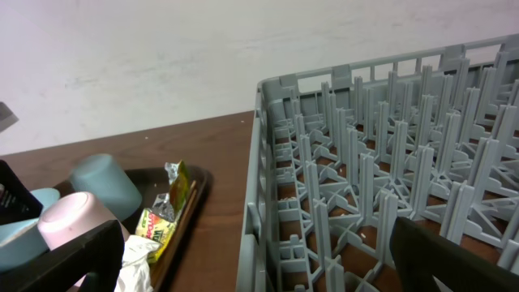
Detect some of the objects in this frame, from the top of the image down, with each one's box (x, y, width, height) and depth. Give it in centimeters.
gray plastic dish rack: [236, 34, 283, 258]; 38.5 cm
blue cup: [70, 154, 72, 67]; 33.5 cm
dark brown tray: [54, 165, 158, 126]; 43.5 cm
blue cup: [0, 188, 60, 85]; 31.1 cm
pink cup: [37, 192, 92, 59]; 26.3 cm
yellow snack wrapper: [135, 208, 42, 56]; 30.8 cm
white crumpled tissue: [114, 235, 47, 57]; 26.0 cm

